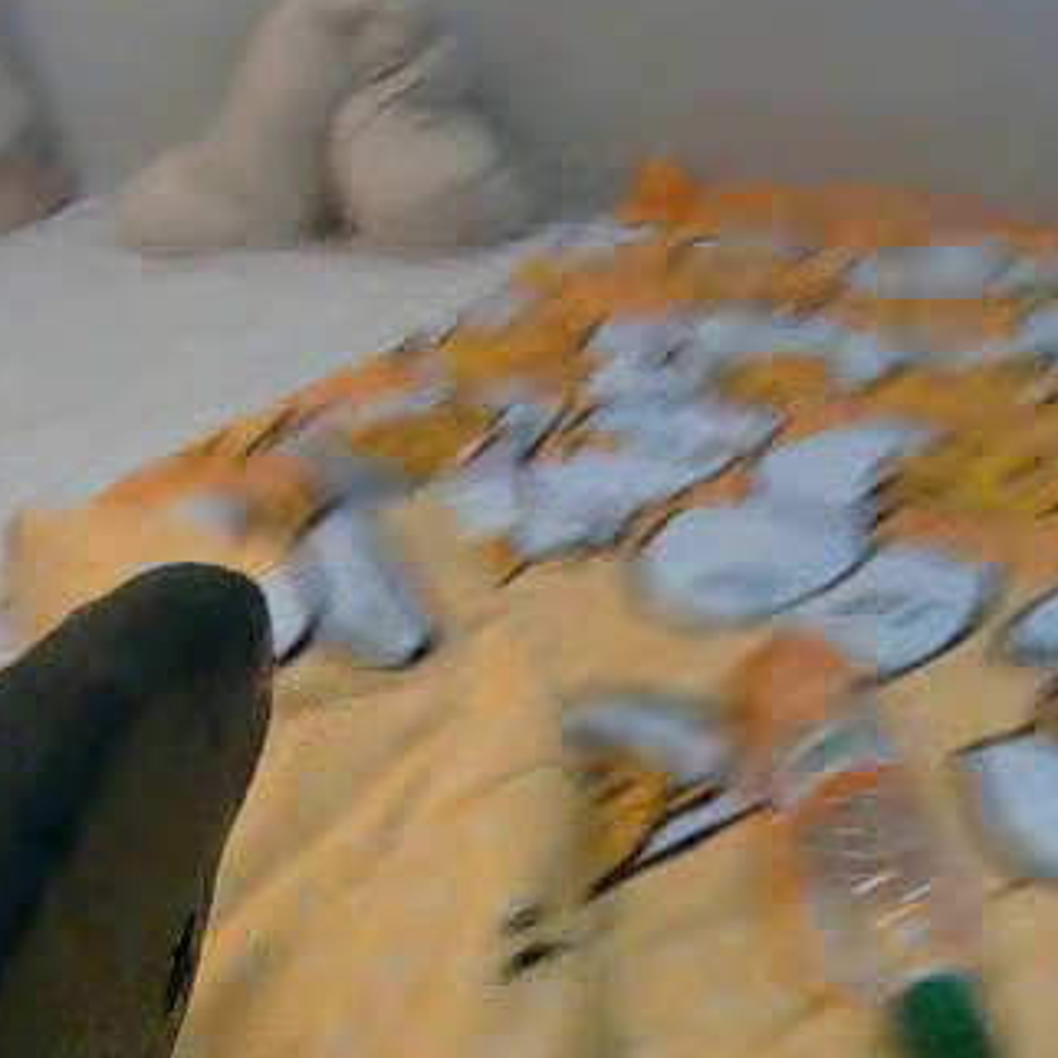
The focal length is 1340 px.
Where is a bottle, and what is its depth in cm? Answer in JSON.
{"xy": [878, 895], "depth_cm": 43.1}
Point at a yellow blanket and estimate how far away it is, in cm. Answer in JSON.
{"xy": [507, 1016], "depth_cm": 37.1}
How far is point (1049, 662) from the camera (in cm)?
57.1
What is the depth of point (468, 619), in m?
0.55
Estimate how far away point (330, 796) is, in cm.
45.4
